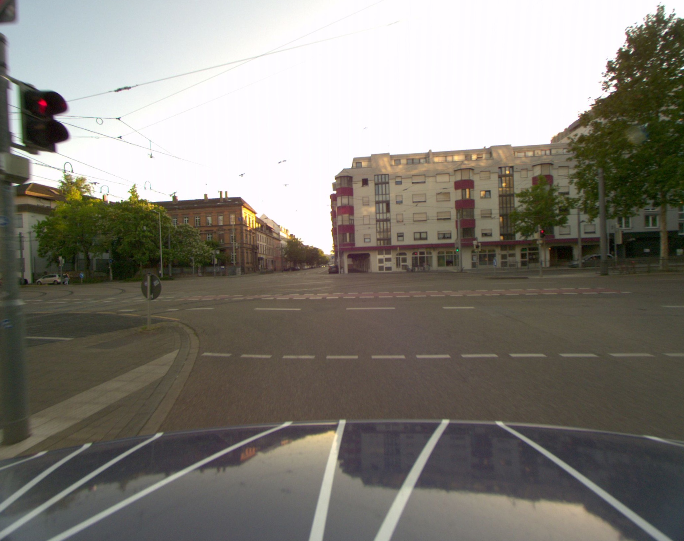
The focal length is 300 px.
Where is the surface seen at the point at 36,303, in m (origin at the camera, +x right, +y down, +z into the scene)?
(-15.73, 1.70, 15.75)

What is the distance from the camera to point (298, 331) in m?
7.33

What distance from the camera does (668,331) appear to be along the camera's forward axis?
21.3 feet

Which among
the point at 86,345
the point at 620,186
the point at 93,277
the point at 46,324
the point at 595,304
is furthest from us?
the point at 93,277

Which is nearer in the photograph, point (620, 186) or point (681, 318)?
point (681, 318)

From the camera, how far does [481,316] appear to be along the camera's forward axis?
862 cm

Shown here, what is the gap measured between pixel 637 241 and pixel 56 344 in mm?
58940

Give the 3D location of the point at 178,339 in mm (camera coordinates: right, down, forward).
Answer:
(-3536, 1497, 6629)

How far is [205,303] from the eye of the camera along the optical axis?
13.0 m

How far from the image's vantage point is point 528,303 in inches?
426

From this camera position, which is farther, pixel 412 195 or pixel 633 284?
pixel 412 195

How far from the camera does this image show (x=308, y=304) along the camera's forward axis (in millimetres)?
12061

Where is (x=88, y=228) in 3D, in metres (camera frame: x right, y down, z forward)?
(-36.92, -6.07, 44.46)

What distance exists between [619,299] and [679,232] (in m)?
49.2

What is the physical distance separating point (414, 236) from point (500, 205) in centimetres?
1273

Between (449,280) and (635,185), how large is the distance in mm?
12578

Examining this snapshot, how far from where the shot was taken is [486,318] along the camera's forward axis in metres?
8.48

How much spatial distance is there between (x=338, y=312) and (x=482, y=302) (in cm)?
543

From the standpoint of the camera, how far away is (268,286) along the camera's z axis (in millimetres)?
22546

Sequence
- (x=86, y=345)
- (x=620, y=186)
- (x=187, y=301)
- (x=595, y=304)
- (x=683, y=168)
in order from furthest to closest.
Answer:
(x=620, y=186)
(x=683, y=168)
(x=187, y=301)
(x=595, y=304)
(x=86, y=345)

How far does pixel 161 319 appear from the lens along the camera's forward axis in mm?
9075

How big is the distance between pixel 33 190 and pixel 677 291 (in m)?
78.9

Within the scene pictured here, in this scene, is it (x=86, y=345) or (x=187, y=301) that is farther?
(x=187, y=301)
